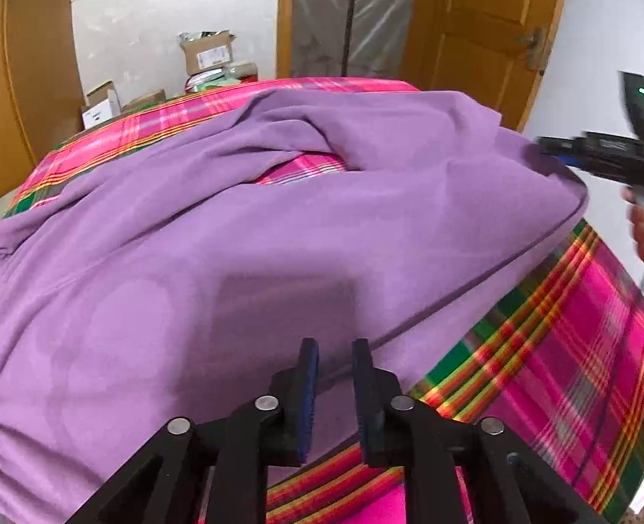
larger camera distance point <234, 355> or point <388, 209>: point <388, 209>
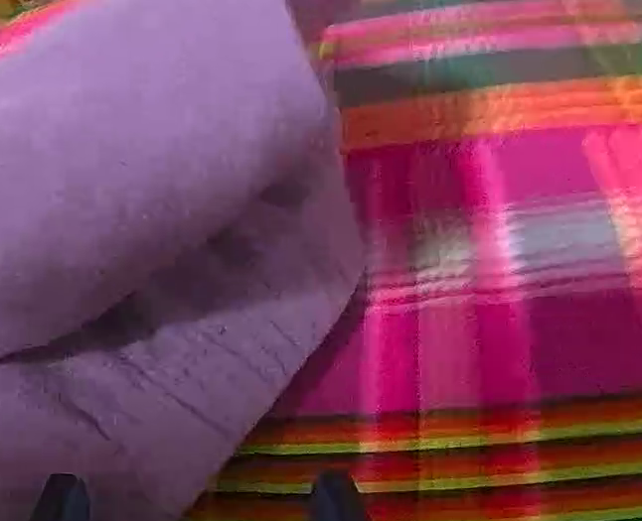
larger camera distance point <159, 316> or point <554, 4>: point <554, 4>
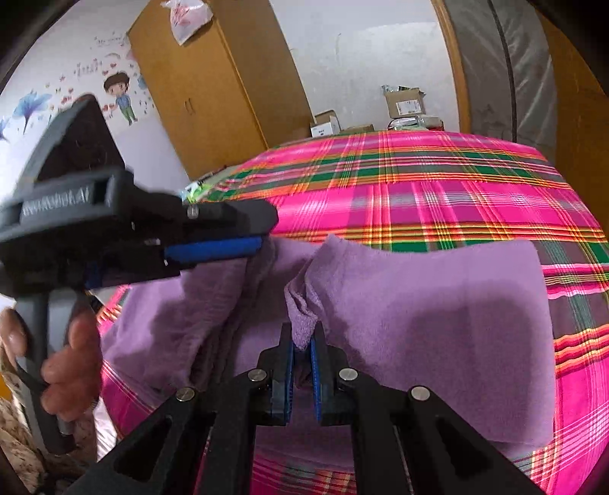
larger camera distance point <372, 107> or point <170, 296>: point <372, 107>
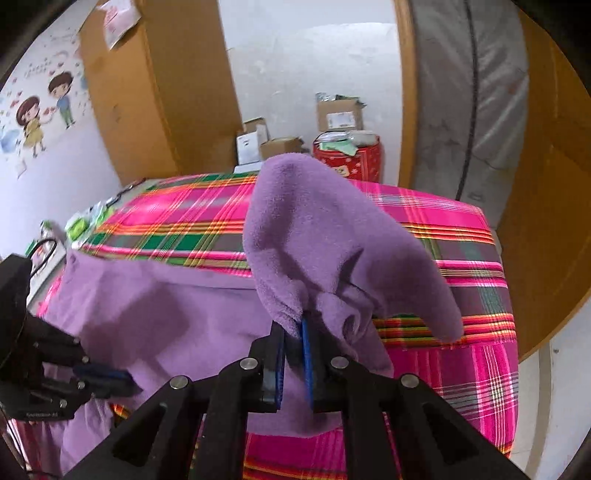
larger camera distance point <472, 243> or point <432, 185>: point <432, 185>
